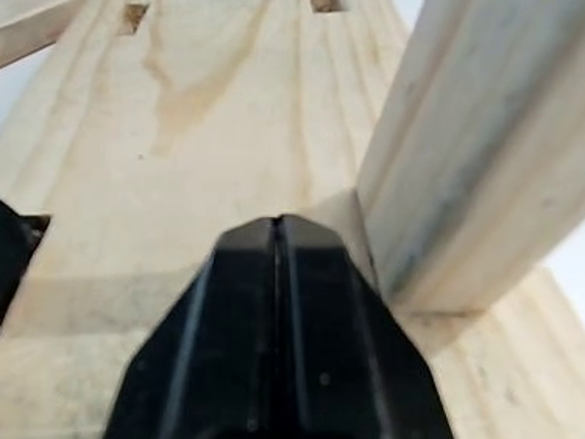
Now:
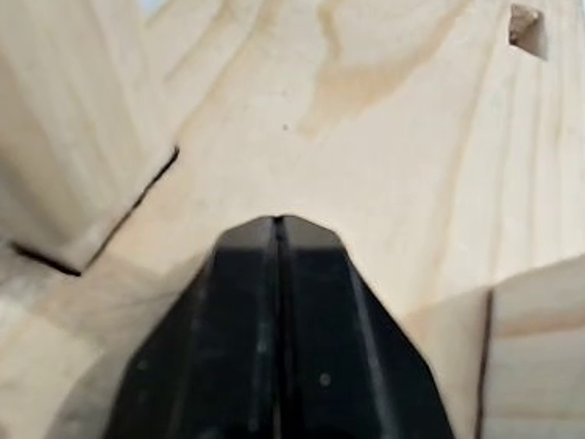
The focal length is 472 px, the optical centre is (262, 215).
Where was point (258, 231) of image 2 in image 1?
on the gripper
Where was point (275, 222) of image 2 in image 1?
on the gripper
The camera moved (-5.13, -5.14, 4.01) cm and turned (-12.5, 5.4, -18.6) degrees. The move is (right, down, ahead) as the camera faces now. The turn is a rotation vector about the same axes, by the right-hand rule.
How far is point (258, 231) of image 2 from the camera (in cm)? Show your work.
Same point in image 1: it moves with the camera, so can't triangulate
Estimated depth ≈ 8.6 cm
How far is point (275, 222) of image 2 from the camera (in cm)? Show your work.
Same point in image 1: it moves with the camera, so can't triangulate
Estimated depth ≈ 9.2 cm
